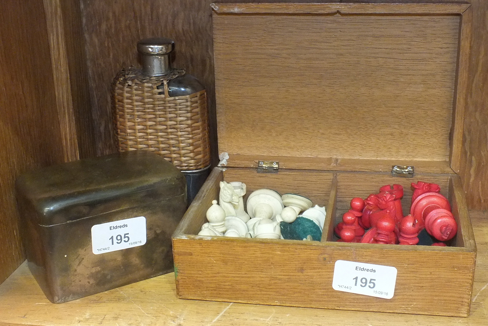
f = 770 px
how far between the woven wicker casing at pixel (161, 119) and the white chess piece at pixel (233, 199)
(a) 7.6 centimetres (b) 3.9 centimetres (c) 14.6 centimetres
(a) 7.6 centimetres
will need to grip the white pawn at pixel (294, 206), how wide is it
2.2 centimetres
Please determine how far apart the white pawn at pixel (294, 206) and the chess piece at pixel (435, 215) are.
(a) 19.6 centimetres (b) 10.0 centimetres (c) 14.0 centimetres
(b) 10.0 centimetres
